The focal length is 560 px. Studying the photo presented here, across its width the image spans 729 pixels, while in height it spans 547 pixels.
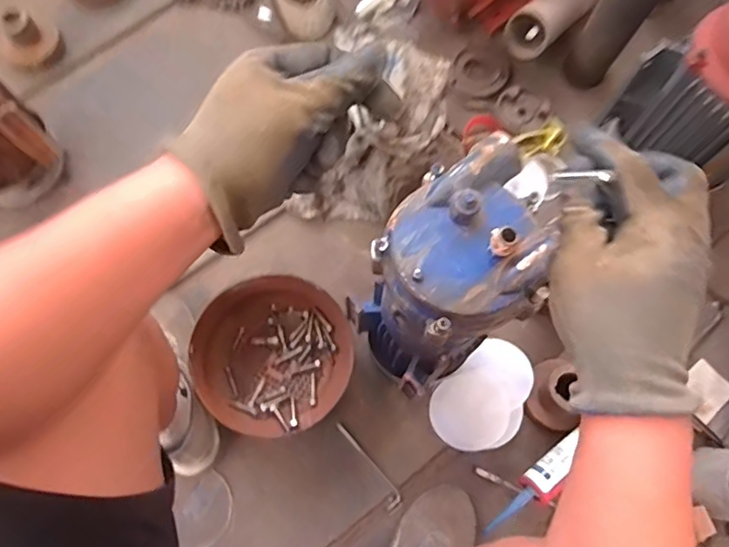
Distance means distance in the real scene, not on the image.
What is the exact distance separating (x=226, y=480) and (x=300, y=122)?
29.67 inches

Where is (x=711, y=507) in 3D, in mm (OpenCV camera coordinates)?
(573, 387, 917)

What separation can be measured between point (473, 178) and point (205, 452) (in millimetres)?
603

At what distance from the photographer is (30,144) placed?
91.0 cm

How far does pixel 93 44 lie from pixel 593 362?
4.002 ft

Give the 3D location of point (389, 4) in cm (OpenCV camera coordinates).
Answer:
(4.8, -51.6, 111.1)

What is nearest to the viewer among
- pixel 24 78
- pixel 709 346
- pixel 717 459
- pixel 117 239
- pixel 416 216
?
pixel 117 239

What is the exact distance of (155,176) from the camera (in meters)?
0.345

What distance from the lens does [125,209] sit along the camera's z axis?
0.347 metres

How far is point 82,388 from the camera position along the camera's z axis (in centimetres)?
39.2

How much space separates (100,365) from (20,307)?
6.9 centimetres

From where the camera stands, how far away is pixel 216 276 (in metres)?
1.037

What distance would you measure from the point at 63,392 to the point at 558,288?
13.23 inches

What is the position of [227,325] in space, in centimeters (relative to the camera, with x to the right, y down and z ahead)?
(-23.9, 9.1, 97.6)

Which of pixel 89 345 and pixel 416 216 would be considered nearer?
pixel 89 345

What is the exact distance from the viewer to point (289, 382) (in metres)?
0.972

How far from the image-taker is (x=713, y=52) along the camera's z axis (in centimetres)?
80.3

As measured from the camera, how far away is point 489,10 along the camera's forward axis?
3.902 feet

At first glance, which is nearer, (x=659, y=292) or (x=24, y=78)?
(x=659, y=292)

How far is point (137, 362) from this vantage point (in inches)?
20.21

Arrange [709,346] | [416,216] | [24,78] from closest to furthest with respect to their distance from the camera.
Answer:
[416,216] → [709,346] → [24,78]

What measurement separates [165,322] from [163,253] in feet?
2.029

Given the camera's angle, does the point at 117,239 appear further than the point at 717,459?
No
